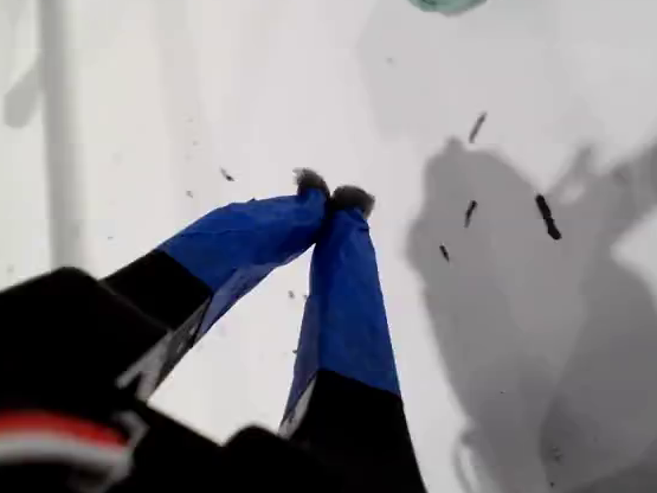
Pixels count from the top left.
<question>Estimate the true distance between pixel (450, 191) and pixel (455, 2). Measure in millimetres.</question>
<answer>Roughly 53 mm.</answer>
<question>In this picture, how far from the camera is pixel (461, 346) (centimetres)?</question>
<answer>It's about 17.9 cm away.</answer>
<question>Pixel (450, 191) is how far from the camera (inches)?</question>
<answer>The camera is 6.9 in from pixel (450, 191).</answer>
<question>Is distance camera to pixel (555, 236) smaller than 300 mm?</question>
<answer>Yes.</answer>
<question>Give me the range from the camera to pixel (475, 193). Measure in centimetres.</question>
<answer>Somewhere near 17.0 cm.</answer>
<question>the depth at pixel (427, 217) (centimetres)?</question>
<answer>About 18.1 cm from the camera.</answer>
